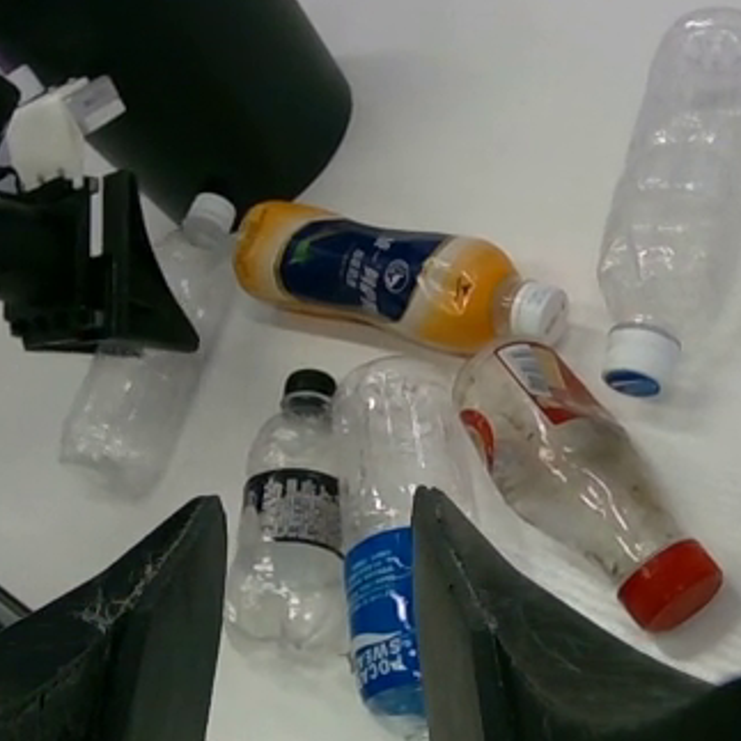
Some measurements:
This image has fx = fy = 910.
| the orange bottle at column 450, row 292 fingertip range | 0.324 m |
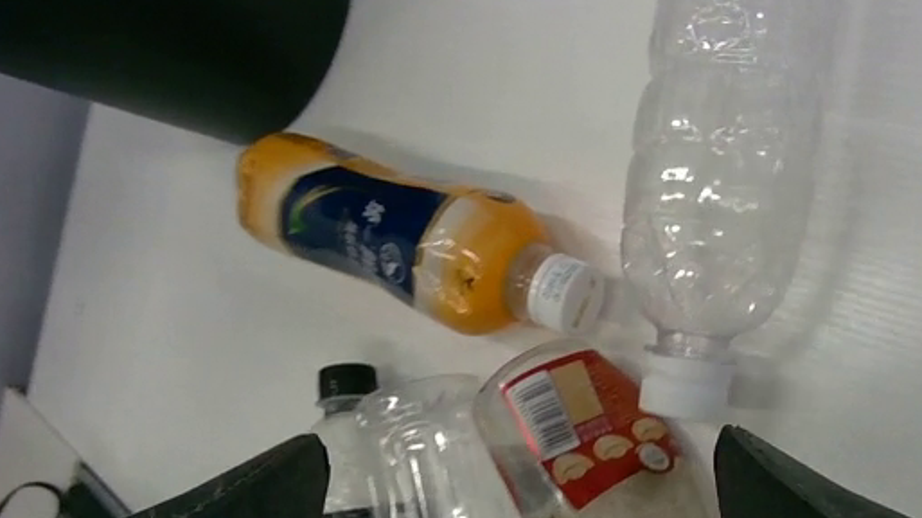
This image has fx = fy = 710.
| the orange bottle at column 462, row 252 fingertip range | 0.149 m |
